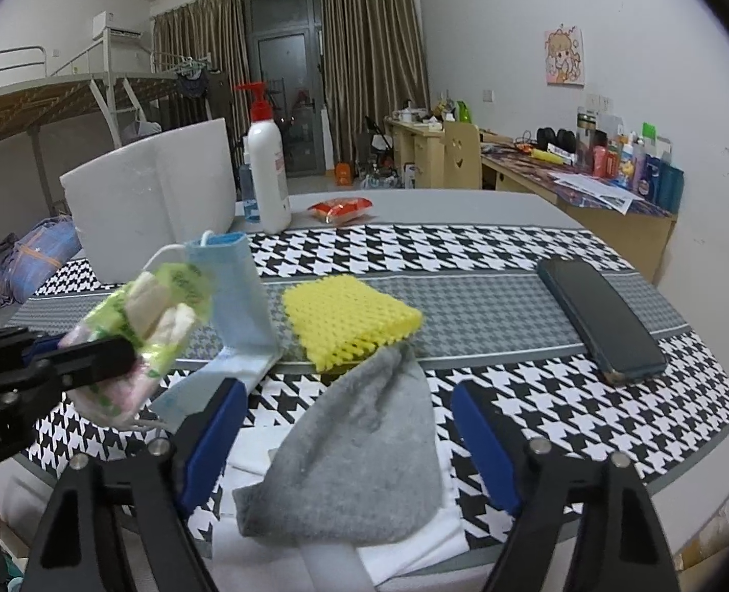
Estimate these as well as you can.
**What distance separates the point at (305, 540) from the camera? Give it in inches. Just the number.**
4.0

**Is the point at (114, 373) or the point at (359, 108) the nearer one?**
point at (114, 373)

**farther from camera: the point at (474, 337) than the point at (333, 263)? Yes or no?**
No

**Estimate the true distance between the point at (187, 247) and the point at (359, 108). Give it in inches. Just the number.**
145.1

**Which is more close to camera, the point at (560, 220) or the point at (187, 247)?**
point at (187, 247)

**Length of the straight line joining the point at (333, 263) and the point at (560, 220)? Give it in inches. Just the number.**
14.6

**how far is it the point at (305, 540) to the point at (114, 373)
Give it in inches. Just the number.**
4.4

